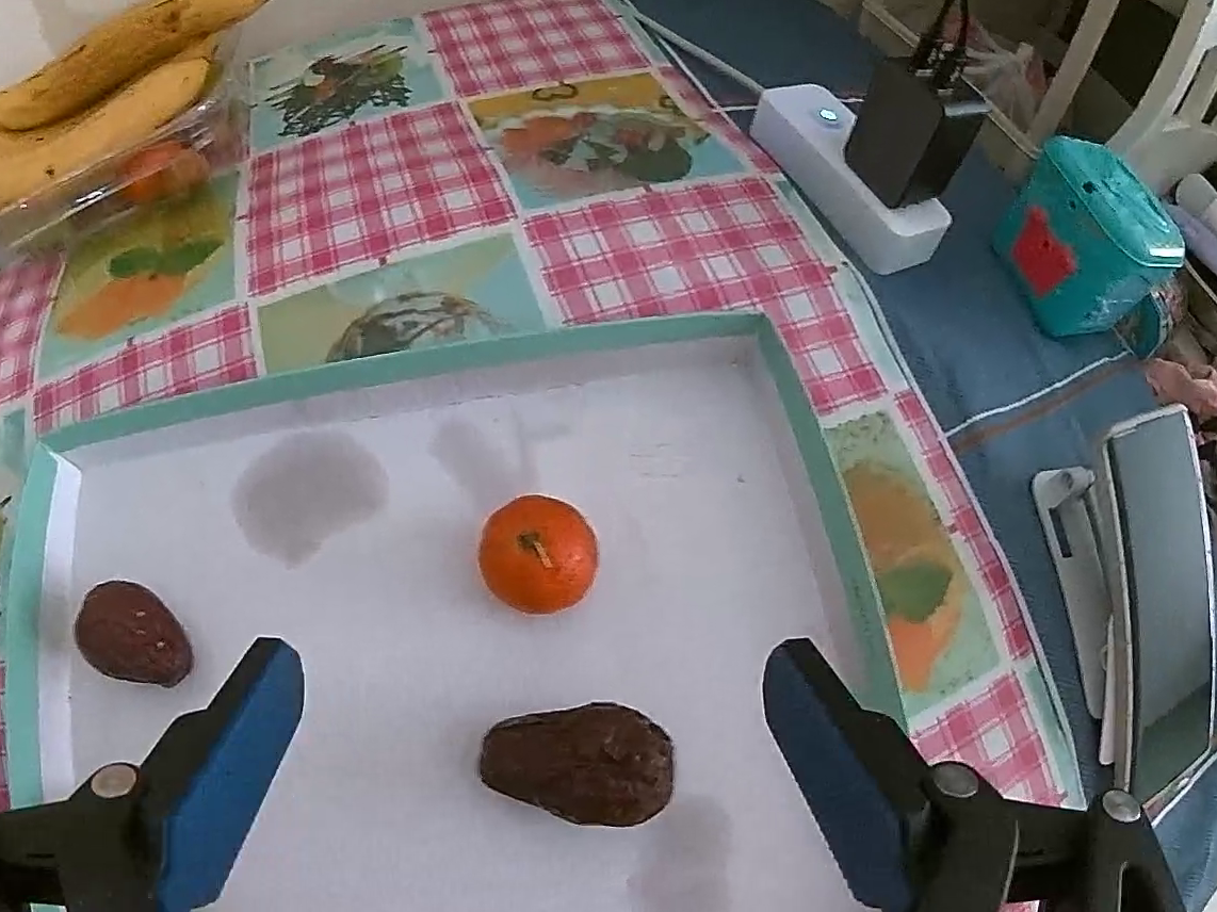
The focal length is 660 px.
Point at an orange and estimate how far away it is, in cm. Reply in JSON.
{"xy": [534, 548], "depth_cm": 19.1}
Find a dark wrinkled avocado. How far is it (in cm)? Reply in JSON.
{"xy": [594, 764], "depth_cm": 16.3}
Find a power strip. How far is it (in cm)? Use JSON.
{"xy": [800, 125], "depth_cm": 28.0}
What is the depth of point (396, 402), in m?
0.240
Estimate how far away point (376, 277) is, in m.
0.266
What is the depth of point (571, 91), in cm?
33.2
